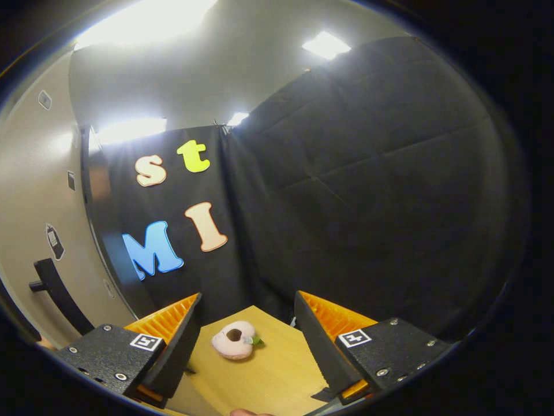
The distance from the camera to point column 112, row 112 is 1328 mm.
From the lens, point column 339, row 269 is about 715 mm away.
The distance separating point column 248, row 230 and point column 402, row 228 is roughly 812 mm.
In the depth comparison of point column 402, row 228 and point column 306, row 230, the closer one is point column 402, row 228.
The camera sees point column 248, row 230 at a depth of 1061 mm.
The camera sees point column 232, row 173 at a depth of 1154 mm.
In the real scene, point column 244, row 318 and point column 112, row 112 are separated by 2898 mm, point to point.
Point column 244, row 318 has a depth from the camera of 727 mm.
